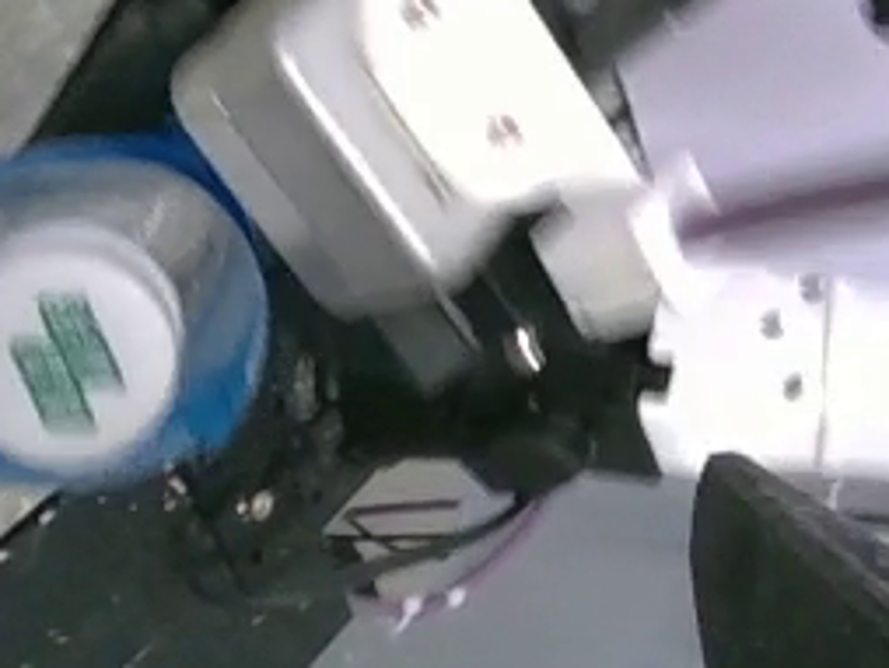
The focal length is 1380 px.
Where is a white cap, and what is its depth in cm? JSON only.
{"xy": [68, 334], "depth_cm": 18.1}
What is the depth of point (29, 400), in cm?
18.3
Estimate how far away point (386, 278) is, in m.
0.183
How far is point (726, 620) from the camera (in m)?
0.133
